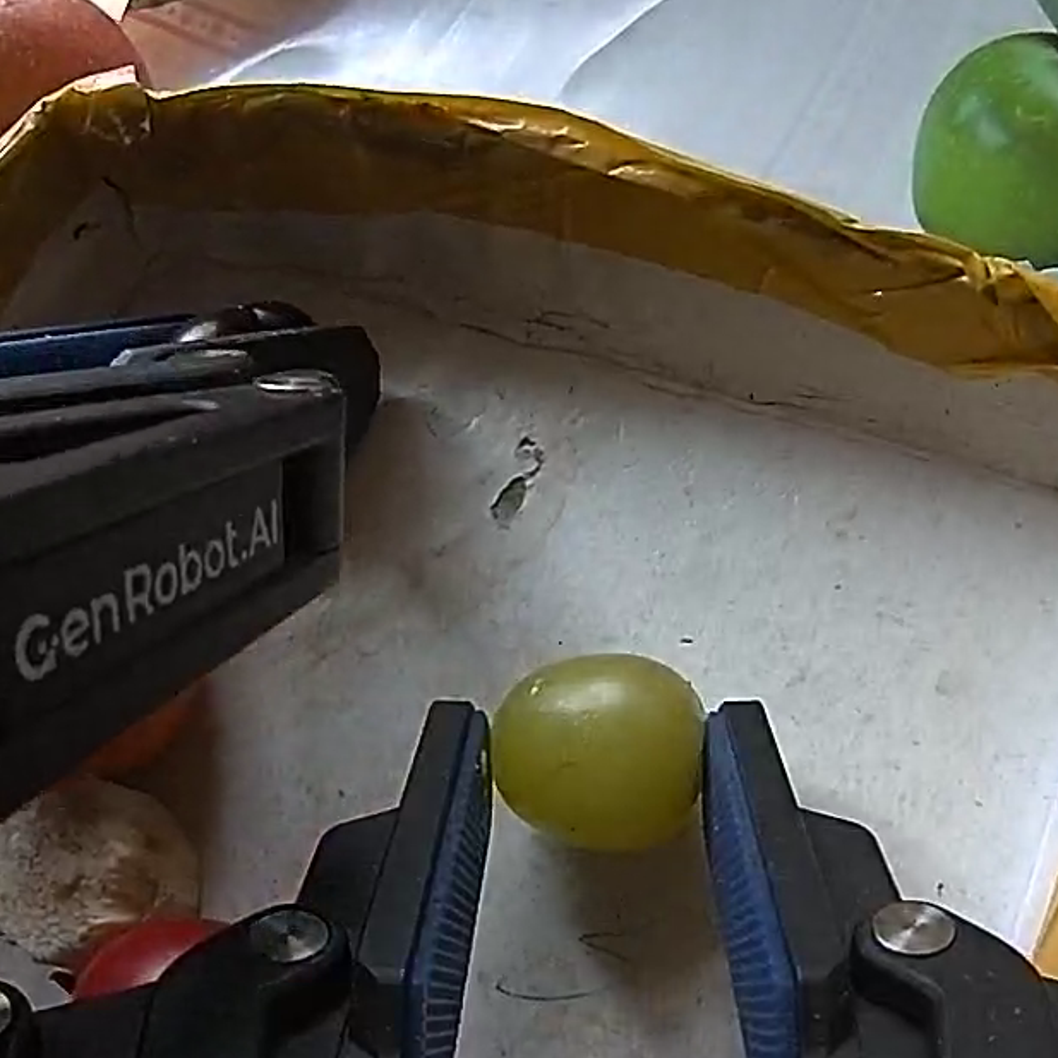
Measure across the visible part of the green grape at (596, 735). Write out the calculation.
Real size ≈ 2.3 cm
Edges: (596, 655), (596, 849)
Size in pixels = 849 − 655 = 194 px
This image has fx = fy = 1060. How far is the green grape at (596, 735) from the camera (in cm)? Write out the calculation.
Distance from the camera = focal length × real size / size in pixels = 1060 × 2.3 / 194 = 12.6 cm
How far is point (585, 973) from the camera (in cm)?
12.3
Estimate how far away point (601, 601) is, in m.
0.145
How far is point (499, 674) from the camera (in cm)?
14.4
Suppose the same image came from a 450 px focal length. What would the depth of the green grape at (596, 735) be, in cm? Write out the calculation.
Distance from the camera = focal length × real size / size in pixels = 450 × 2.3 / 194 = 5.3 cm
